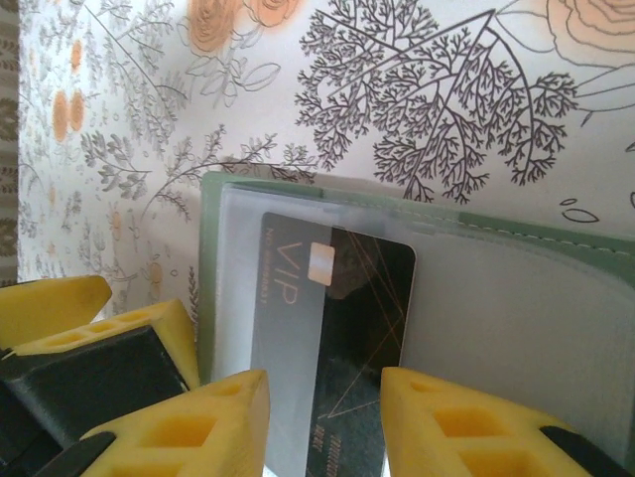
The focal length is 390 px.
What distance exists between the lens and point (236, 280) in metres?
0.141

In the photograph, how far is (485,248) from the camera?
8.4 cm

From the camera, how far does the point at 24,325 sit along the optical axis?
0.634 feet

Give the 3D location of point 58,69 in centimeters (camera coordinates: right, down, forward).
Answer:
(-20.8, -13.4, 30.4)

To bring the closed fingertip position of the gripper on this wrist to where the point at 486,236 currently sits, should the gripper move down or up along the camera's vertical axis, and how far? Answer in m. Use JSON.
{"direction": "up", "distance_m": 0.036}

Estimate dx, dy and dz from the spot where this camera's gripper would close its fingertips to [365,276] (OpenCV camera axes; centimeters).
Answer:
(1.1, -2.6, 0.8)

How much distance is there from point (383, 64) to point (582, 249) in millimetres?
68

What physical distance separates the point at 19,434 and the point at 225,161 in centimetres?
10.8

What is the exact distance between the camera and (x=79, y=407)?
0.352 ft

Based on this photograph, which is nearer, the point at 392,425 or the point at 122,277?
the point at 392,425

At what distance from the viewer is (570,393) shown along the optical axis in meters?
0.076

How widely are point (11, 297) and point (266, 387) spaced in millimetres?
170

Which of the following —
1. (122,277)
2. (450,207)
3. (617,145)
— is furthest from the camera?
(122,277)

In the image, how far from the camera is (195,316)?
0.176 meters

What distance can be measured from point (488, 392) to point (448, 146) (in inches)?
2.26

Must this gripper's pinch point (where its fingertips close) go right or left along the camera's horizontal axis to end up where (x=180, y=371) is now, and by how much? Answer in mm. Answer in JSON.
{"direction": "left", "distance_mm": 50}

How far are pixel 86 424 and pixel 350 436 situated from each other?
0.245 ft

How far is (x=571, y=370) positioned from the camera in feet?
0.248

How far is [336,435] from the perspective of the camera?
10.8 cm

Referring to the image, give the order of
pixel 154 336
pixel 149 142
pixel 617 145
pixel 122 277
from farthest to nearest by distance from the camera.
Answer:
pixel 122 277 > pixel 149 142 > pixel 154 336 > pixel 617 145

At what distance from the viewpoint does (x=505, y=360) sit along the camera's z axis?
82mm

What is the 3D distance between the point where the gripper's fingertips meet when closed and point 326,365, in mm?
17

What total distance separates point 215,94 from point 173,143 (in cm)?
4.0

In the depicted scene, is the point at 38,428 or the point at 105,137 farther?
the point at 105,137

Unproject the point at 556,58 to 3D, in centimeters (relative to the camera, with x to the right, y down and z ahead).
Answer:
(4.9, -3.7, 7.9)

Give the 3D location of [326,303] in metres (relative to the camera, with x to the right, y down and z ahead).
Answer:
(0.002, 0.018, 0.110)

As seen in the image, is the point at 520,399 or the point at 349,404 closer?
the point at 520,399
